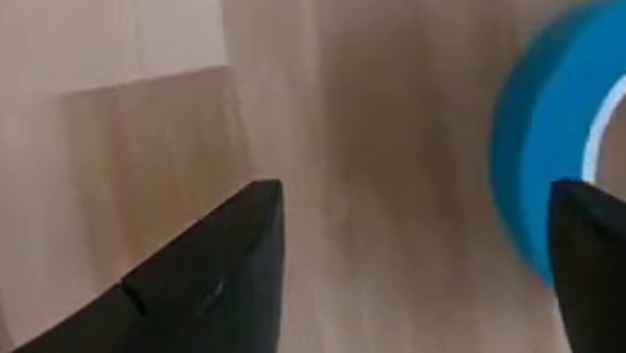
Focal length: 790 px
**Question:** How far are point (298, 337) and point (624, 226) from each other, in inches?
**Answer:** about 3.2 inches

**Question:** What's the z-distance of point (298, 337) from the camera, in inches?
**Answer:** about 6.1 inches

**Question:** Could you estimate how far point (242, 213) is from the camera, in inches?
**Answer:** about 3.7 inches

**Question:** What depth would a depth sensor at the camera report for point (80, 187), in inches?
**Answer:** about 6.0 inches

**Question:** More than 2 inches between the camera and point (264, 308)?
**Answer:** yes

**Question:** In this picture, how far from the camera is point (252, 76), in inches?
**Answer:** about 5.8 inches

